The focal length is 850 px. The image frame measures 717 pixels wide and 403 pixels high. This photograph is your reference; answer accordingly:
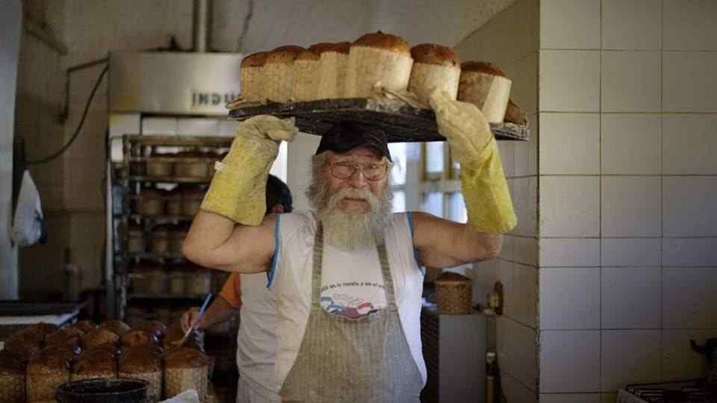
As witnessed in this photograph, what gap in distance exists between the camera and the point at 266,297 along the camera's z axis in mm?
3242

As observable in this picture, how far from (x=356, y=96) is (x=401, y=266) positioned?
593mm

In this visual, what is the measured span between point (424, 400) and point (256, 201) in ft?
7.67

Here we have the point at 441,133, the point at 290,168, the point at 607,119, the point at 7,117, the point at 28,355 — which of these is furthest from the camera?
the point at 290,168

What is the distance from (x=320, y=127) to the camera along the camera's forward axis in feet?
8.00

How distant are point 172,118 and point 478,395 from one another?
10.3 feet

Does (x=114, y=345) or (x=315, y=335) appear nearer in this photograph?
(x=315, y=335)

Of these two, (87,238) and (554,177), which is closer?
(554,177)

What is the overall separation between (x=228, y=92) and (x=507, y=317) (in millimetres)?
2932

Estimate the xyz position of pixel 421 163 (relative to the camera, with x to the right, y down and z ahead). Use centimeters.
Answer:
(49, -29, 654)

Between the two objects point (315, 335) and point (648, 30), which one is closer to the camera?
point (315, 335)

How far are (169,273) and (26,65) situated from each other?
8.64ft

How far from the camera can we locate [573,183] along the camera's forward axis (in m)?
3.54

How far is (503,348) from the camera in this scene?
3.96 m

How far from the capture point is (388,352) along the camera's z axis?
2.35 meters

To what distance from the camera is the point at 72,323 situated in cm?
421

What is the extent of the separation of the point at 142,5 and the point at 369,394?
5.39 m

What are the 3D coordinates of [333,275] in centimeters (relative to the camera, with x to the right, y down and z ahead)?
(-7, 21, 236)

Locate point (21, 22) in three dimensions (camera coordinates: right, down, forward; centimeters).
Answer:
(-203, -108, 511)

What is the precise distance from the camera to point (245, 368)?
331 centimetres

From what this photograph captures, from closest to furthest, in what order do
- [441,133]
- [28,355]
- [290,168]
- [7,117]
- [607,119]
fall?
[441,133] → [28,355] → [607,119] → [7,117] → [290,168]

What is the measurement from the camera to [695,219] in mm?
3547

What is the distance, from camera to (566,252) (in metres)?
3.54
